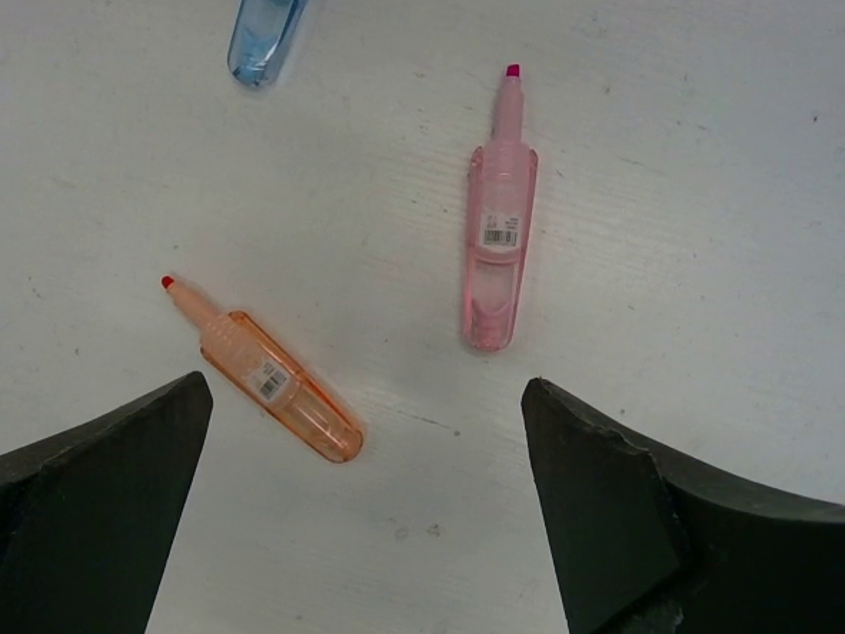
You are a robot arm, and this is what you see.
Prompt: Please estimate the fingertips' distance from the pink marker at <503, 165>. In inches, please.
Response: The separation between the fingertips and the pink marker at <503, 165> measures 4.9 in.

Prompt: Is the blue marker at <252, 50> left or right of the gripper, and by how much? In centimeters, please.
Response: The left-right offset of the blue marker at <252, 50> with respect to the end effector is 5.1 cm to the left.

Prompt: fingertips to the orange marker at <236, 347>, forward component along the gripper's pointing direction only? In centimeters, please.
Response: Counting only the direction the gripper points, the orange marker at <236, 347> is ahead of the jaw tips by 6.8 cm.

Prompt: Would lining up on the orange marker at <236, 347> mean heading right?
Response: no

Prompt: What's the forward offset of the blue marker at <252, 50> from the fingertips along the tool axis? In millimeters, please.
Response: Along the gripper's pointing direction, the blue marker at <252, 50> lies ahead of the fingertips by 155 mm.

